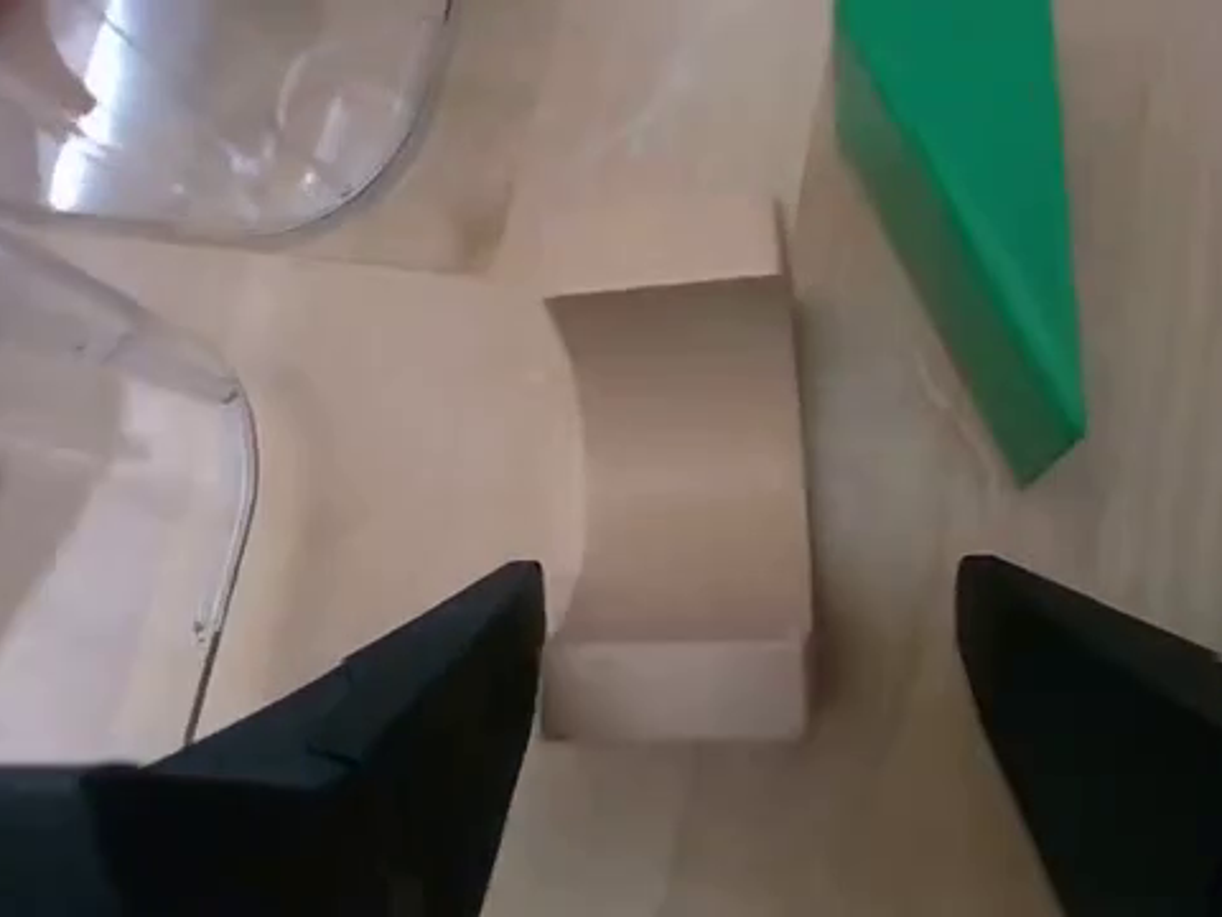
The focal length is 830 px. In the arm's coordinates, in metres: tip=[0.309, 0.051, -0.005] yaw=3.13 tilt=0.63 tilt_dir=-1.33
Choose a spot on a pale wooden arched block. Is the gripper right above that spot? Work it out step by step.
Pale wooden arched block: pixel (681, 485)
Where the gripper would land: (750, 610)
Gap right in the picture ≈ -0.008 m
Gap up in the picture ≈ 0.016 m
Picture right, in the arm's axes = (cos(yaw), sin(yaw)) = (cos(3.13), sin(3.13)) = (-1.000, 0.012)
Picture up, in the arm's axes = (-sin(yaw), cos(yaw)) = (-0.012, -1.000)
Move = gap right * picture right + gap up * picture up = -0.008 * (-1.000, 0.012) + 0.016 * (-0.012, -1.000) = (0.008, -0.016) m
New position = tip + move = (0.309, 0.051) + (0.008, -0.016) = (0.317, 0.035) m
Length of the move = sqrt(0.008^2 + (-0.016)^2) = 0.018 m
Lined up (within 0.02 m)? 0.018 < 0.02, so yes
